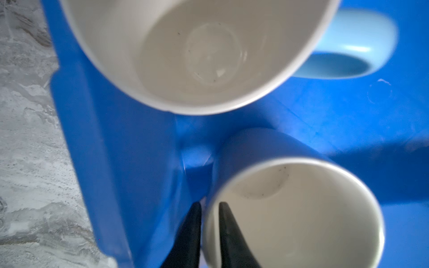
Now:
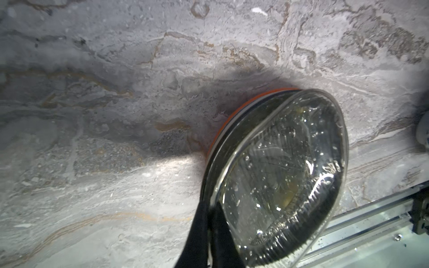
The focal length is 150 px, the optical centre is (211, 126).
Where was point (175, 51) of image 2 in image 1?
out of view
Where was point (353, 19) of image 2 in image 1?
out of view
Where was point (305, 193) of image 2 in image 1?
out of view
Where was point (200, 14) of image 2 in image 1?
out of view
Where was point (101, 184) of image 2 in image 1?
out of view
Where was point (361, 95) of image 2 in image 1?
out of view
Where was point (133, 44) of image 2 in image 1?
out of view
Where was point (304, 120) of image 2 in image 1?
out of view
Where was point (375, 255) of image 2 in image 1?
out of view
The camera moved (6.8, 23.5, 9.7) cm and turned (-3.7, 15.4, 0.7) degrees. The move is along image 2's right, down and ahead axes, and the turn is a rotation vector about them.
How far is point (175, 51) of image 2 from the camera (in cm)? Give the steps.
In image 1: out of view, so can't triangulate
Depth by eye ~ 12.2 cm
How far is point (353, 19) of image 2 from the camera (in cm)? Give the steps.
In image 1: out of view, so can't triangulate
Depth by eye ~ 14.6 cm
